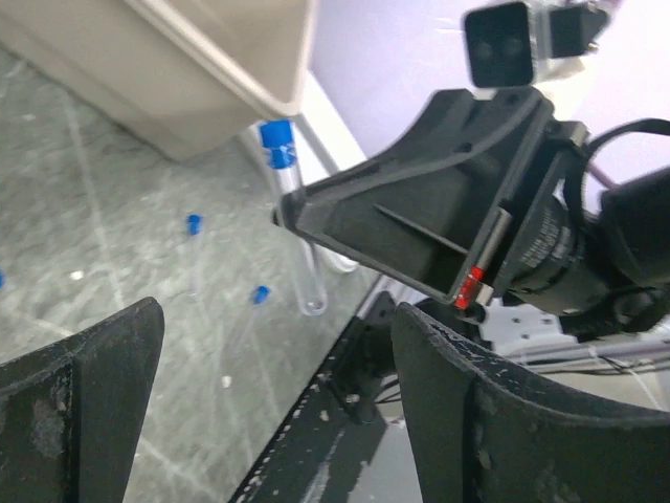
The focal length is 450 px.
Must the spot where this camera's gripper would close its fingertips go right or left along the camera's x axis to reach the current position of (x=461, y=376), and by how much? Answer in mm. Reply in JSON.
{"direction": "right", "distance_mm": 44}

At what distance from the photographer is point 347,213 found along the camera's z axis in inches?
7.05

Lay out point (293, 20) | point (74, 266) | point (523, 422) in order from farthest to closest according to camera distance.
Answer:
point (293, 20), point (74, 266), point (523, 422)

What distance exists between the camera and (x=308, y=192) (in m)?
0.18

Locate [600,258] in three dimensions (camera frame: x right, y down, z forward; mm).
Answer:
(145, 4, 261)

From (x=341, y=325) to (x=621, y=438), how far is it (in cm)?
52.2

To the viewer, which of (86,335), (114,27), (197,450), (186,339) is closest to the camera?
(86,335)

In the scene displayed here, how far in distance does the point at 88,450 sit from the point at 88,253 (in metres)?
0.29

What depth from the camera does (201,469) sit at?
35.8 centimetres

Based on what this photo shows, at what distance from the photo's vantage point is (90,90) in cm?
35.7

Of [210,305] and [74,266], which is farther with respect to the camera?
[210,305]

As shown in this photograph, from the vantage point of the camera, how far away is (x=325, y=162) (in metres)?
0.62

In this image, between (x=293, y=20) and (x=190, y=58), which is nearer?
(x=190, y=58)

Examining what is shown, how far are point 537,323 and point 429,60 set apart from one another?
0.41 meters

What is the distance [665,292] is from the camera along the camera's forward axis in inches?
11.58

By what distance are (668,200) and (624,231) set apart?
0.02m

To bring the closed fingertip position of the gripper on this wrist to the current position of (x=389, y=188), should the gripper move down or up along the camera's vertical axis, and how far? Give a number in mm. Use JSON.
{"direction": "up", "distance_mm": 44}

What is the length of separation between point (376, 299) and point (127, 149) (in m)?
0.38

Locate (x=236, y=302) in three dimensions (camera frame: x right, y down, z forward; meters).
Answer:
(-0.099, 0.050, 0.442)

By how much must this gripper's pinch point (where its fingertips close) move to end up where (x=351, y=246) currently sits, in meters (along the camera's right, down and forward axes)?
(0.026, -0.020, 0.036)

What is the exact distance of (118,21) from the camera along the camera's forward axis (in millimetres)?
289

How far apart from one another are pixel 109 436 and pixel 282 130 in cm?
11.2

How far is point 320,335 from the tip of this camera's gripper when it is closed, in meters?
0.39

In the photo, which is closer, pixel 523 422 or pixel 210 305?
pixel 523 422

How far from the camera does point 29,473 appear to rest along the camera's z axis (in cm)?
7.0

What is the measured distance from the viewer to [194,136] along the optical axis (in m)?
0.39

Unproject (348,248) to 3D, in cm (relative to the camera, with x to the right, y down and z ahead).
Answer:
(0.5, -0.1, 18.3)
